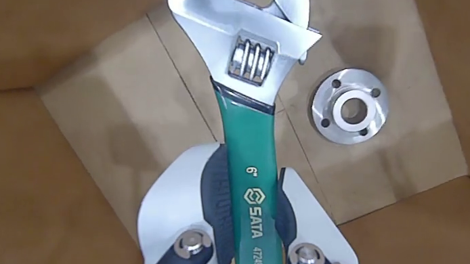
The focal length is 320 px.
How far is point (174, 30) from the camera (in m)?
0.247
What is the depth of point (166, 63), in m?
0.255
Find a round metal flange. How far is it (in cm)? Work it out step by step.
Location: (351, 104)
Edges: (311, 106), (388, 106)
Size in the image = 388 - 311 = 77 px
Real size ≈ 5.9 cm
Depth = focal length * real size / size in the image = 320 * 5.9 / 77 = 24.5 cm
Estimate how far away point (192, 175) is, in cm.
9.6
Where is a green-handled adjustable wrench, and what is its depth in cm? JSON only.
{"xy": [249, 47], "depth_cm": 10.2}
